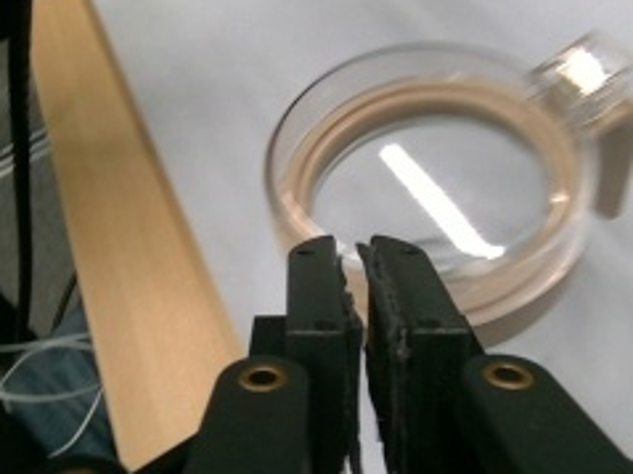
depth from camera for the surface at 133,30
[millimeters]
Approximately 368 millimeters.

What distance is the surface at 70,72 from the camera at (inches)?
It's about 15.1 inches away.

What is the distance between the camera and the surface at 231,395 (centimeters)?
It's 6.5 centimeters away.

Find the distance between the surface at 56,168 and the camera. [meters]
That's 0.342 meters.

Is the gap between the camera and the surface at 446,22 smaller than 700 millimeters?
yes

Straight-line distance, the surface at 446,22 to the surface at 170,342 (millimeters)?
Best guess: 216 millimeters.

